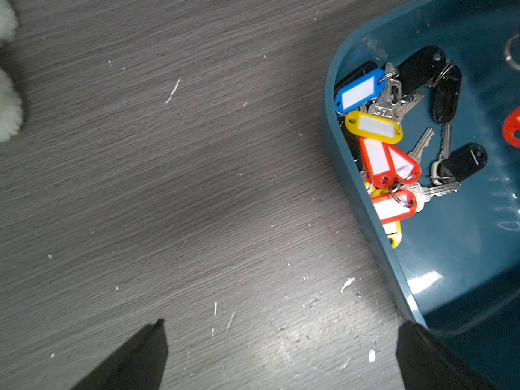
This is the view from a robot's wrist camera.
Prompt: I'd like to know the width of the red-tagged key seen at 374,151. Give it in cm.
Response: 2.3

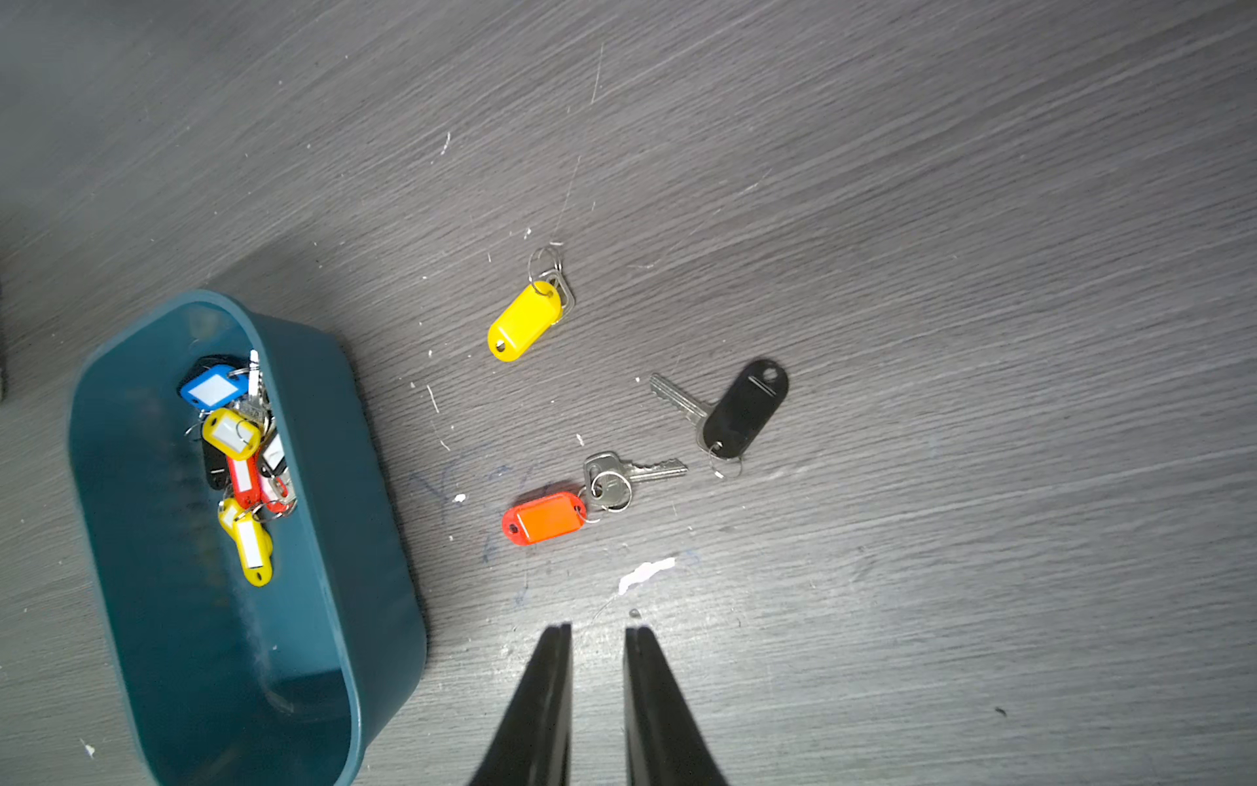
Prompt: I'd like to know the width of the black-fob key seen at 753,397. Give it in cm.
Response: 2.3

